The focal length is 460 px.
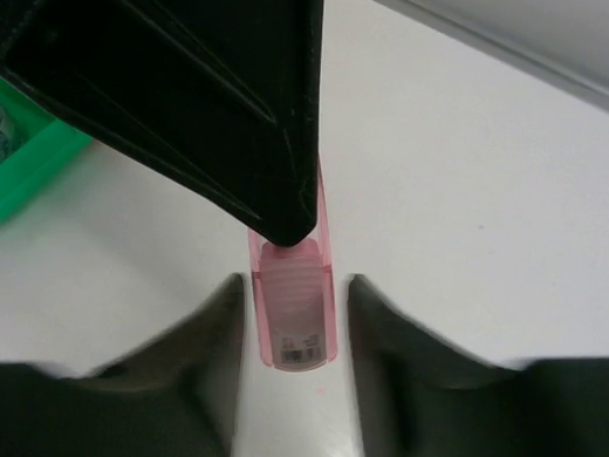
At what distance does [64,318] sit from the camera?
33.4cm

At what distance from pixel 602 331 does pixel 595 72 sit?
0.959ft

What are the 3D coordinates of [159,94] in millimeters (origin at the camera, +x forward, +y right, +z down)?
(88, -28, -26)

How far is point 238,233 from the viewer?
366mm

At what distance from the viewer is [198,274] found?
0.351 m

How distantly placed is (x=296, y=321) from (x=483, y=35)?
0.498 metres

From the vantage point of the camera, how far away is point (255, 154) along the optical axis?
10.2cm

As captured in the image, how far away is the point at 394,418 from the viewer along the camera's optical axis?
0.071 metres

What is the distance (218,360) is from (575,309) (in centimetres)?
33.6

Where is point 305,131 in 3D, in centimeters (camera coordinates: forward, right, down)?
(10.4, 0.0, -2.2)

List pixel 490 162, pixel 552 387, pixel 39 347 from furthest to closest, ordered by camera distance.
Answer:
pixel 490 162
pixel 39 347
pixel 552 387

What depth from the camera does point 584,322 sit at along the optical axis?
33.8 centimetres

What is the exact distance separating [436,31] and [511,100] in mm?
113

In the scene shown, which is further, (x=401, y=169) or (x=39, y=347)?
(x=401, y=169)

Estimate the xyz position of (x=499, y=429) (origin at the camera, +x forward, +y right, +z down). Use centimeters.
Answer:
(4.2, 1.8, 1.8)

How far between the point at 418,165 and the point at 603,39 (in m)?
0.247

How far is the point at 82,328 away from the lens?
1.085ft

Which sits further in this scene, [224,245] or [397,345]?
[224,245]

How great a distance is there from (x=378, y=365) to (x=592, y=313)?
33.0 centimetres

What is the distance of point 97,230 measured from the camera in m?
0.366

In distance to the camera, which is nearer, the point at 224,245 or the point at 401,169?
the point at 224,245

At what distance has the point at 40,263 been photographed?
0.353 meters

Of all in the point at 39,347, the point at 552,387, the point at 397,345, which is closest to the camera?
the point at 552,387
